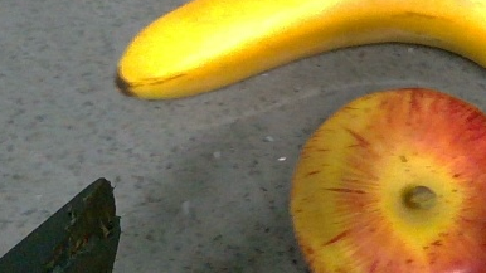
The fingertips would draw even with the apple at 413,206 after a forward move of 2 cm.
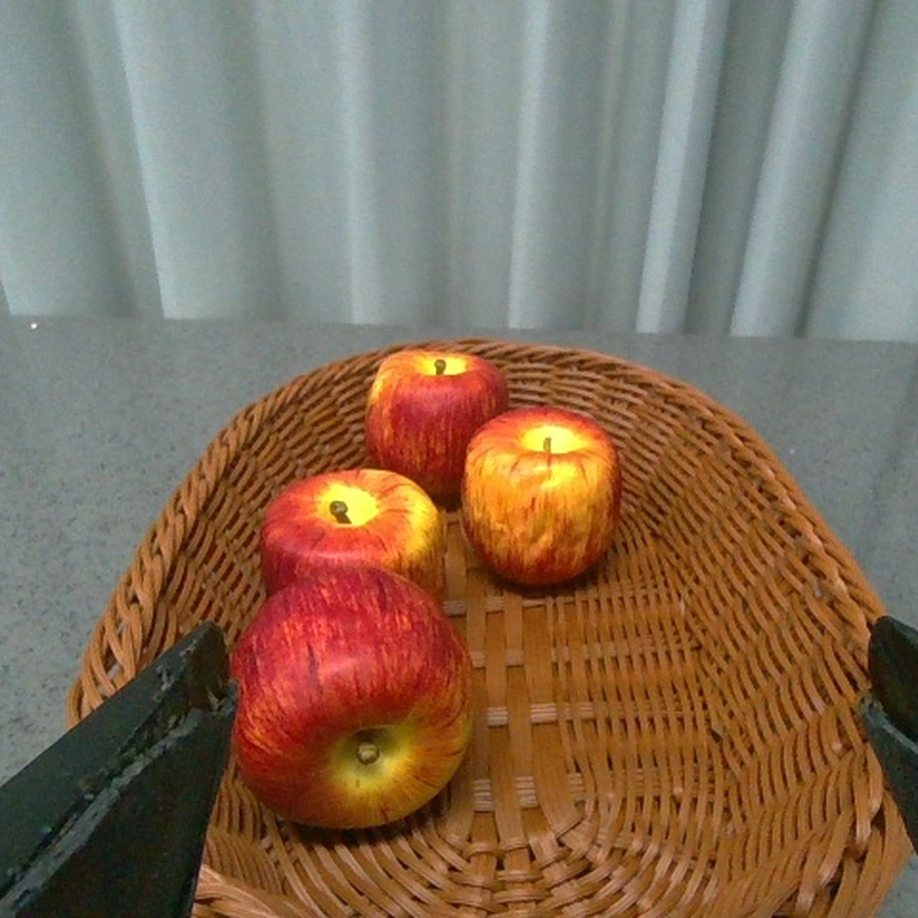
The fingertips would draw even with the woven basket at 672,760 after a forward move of 9 cm.
